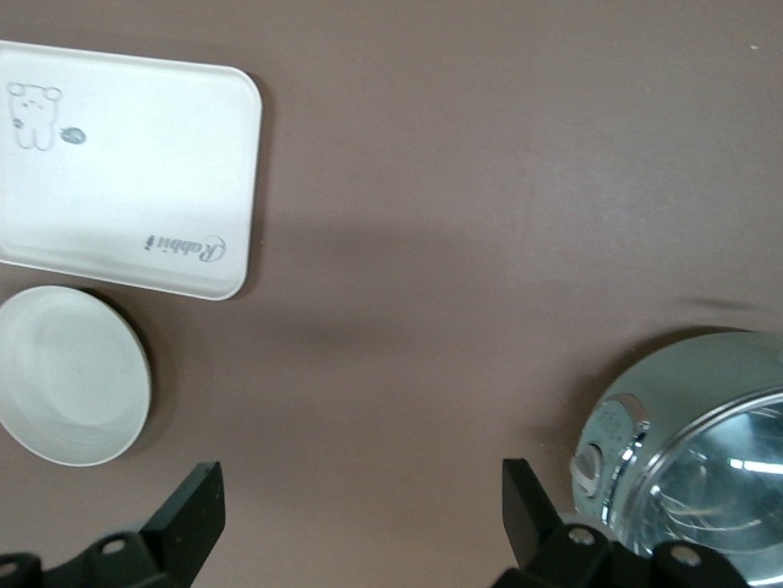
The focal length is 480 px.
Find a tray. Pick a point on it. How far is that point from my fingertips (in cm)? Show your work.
Where the fingertips would meet: at (363, 468), depth ≈ 16.4 cm
Tray: at (129, 153), depth ≈ 46.8 cm
Ahead = object depth − fingertip depth = 46.8 − 16.4 = 30.4 cm
Right of the fingertips ≈ -25.4 cm
Down from the fingertips ≈ -20.1 cm
Distance = √(ahead² + right² + down²) = √(30.4² + (-25.4)² + (-20.1)²) = 44.4 cm
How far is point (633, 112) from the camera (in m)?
0.395
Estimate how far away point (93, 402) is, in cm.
52.1
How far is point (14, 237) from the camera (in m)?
0.505
